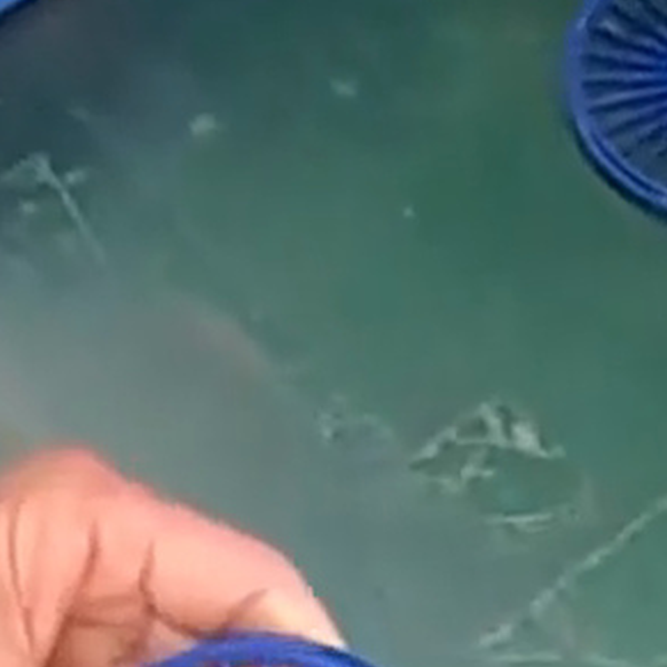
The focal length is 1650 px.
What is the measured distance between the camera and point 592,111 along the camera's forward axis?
46.9 cm

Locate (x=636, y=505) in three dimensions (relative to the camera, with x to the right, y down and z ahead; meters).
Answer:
(0.077, 0.044, 0.419)

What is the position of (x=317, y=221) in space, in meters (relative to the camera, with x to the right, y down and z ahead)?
(-0.004, -0.031, 0.467)

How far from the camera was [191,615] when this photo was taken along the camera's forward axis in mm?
326

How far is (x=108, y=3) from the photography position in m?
0.505

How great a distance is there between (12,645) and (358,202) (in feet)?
0.642

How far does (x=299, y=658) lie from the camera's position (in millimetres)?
315

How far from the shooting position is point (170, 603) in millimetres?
325

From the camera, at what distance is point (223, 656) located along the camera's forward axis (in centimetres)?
31.8

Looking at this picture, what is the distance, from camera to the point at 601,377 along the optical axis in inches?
17.19

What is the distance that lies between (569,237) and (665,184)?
0.098 feet

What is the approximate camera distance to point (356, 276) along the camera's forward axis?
0.459m

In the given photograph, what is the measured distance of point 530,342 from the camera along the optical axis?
0.444 meters

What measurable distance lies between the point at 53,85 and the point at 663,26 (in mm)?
177

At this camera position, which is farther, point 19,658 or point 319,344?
point 319,344

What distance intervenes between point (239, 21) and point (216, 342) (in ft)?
0.339

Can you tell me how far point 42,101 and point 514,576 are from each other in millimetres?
199

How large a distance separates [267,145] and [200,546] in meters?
0.187

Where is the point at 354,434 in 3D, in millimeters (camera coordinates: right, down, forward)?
(5, 27, 433)

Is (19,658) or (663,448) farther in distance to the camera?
(663,448)
